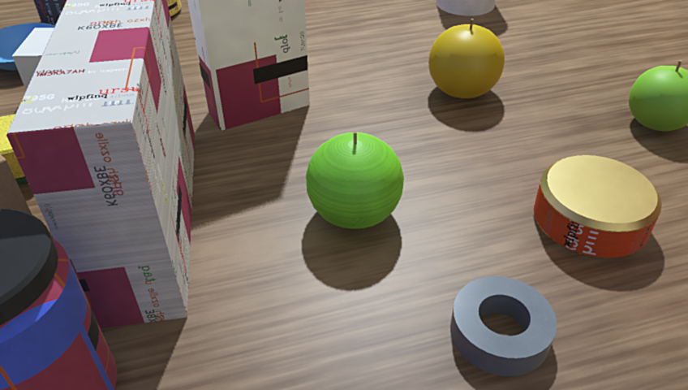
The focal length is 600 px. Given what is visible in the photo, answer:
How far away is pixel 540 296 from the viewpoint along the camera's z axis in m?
0.383

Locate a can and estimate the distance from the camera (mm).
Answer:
(596, 206), 424 mm

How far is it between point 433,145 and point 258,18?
7.43 inches

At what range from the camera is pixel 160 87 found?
0.390m

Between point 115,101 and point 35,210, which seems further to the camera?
point 35,210

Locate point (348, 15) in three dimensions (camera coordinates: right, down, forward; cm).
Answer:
(0.6, -22.4, 74.5)

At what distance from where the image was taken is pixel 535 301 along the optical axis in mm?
380

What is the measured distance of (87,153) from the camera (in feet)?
0.988

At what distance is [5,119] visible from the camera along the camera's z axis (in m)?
0.511

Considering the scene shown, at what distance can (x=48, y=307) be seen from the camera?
10.95 inches

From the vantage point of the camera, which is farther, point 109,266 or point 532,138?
point 532,138

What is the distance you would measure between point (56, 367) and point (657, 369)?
34.1 cm

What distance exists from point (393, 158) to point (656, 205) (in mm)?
190

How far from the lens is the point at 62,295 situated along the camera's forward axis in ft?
0.939

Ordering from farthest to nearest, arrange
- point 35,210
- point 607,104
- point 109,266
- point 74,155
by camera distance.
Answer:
point 607,104 → point 35,210 → point 109,266 → point 74,155

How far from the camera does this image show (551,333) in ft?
1.187

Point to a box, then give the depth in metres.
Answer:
(113, 156), 0.305 metres

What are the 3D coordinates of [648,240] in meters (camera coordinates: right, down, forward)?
(0.228, 0.034, 0.447)

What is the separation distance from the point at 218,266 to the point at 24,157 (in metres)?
0.165
